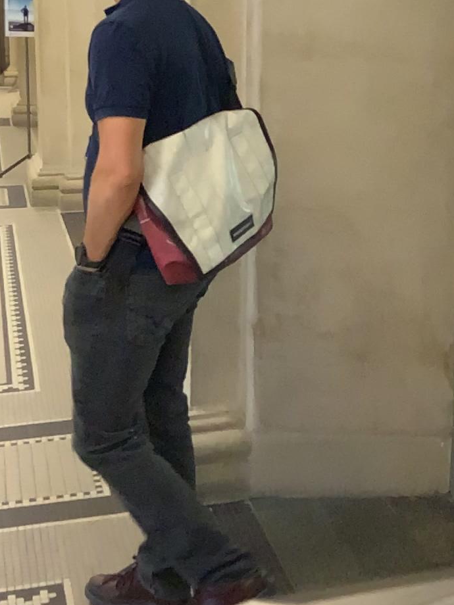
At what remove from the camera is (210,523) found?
8.19 feet

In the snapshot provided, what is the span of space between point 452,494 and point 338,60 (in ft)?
4.59

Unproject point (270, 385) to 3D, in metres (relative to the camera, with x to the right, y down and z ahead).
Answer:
(0.13, 0.25, 3.27)

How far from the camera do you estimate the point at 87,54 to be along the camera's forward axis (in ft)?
7.43

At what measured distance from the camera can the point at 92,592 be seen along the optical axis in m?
2.84

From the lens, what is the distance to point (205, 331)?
321 centimetres

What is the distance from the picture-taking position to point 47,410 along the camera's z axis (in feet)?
13.0

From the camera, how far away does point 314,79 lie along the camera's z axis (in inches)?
117

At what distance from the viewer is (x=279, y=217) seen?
3076 millimetres

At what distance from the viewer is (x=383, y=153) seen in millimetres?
3015

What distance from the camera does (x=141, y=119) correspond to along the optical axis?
7.22ft

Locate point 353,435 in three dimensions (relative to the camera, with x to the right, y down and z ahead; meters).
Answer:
(0.39, 0.41, 3.29)

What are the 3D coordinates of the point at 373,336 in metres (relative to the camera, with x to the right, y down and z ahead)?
(0.44, 0.10, 3.19)
